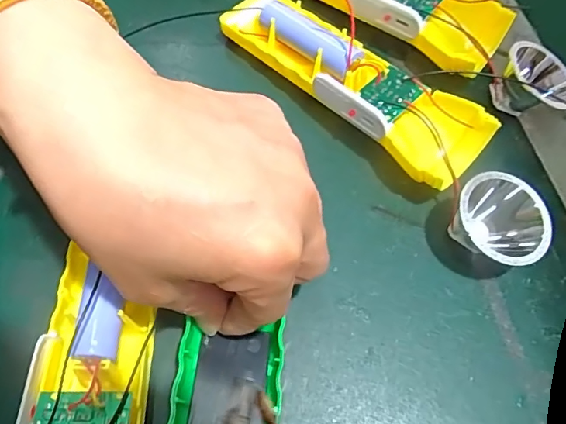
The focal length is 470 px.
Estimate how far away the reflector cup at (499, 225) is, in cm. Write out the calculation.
Endpoints: (458, 198), (551, 239)
True size ≈ 4.9 cm
Apparent size = √((551 - 458)² + (239 - 198)²) = 102 px
Distance = focal length × true size / apparent size = 470 × 4.9 / 102 = 22.6 cm
